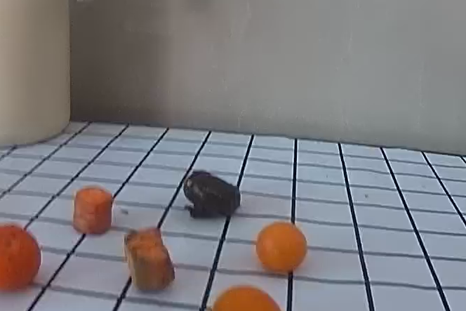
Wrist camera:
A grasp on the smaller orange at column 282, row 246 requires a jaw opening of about 3 cm.
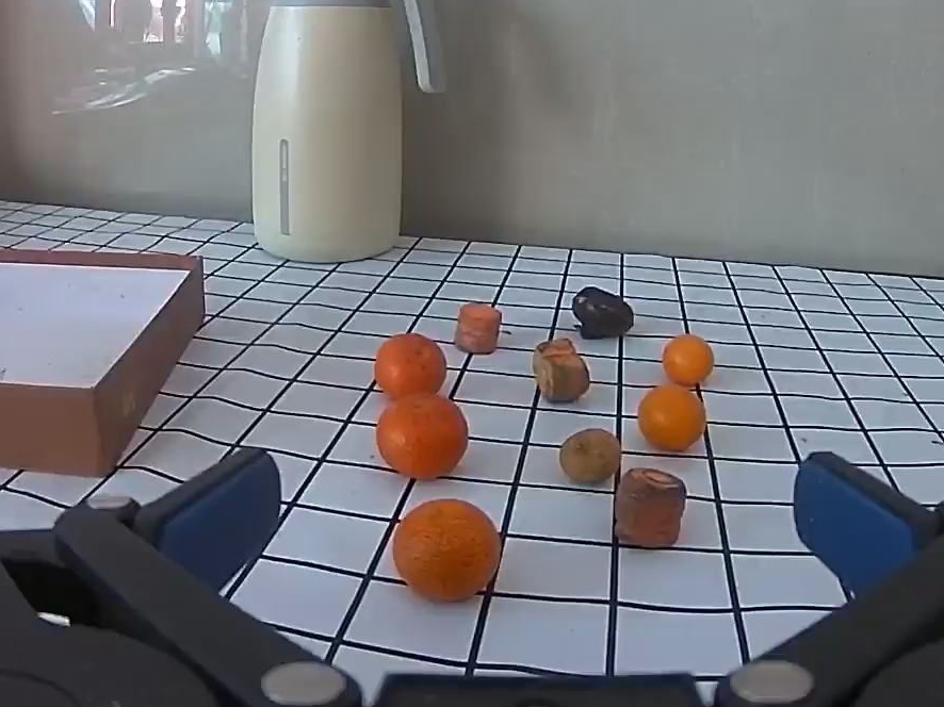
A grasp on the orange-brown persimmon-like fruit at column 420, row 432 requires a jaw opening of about 4 cm.
